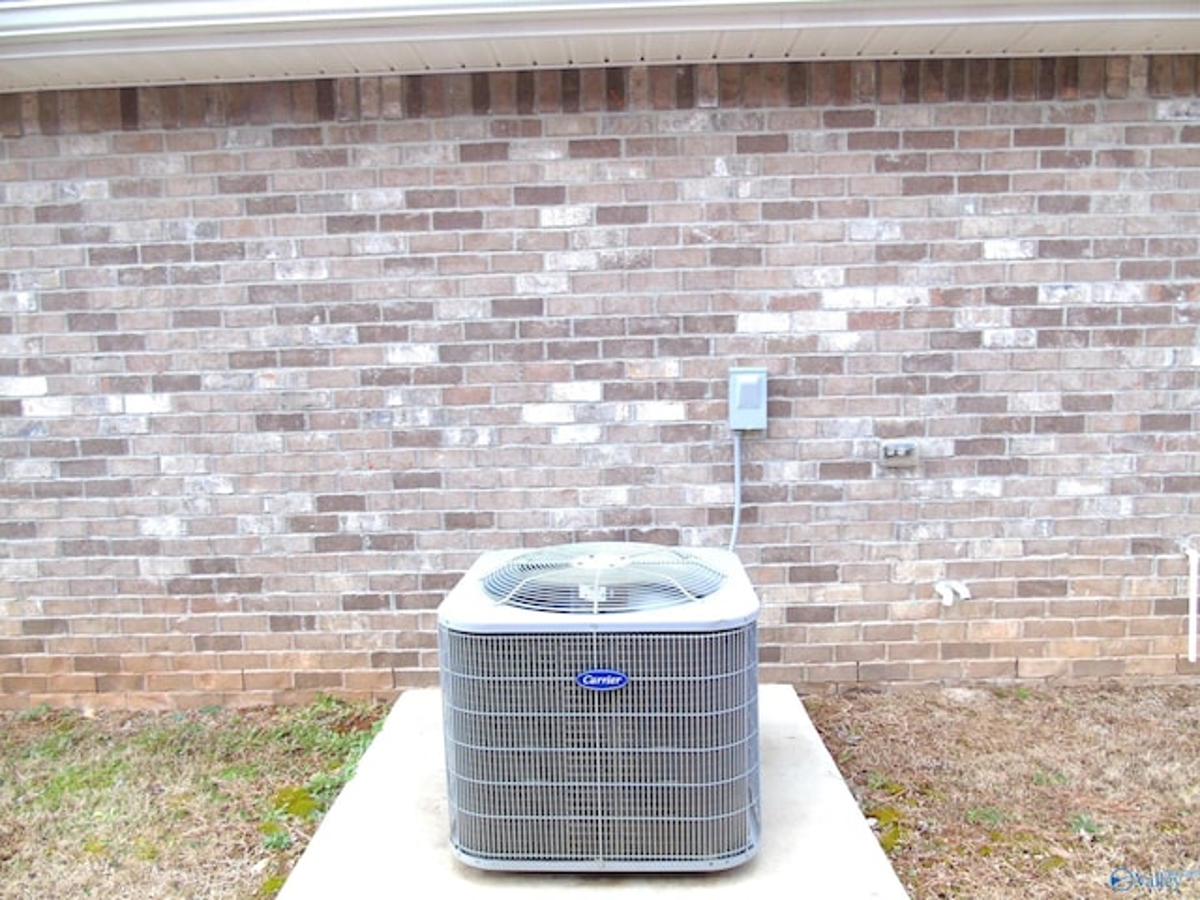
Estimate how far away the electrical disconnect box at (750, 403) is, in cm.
308.4
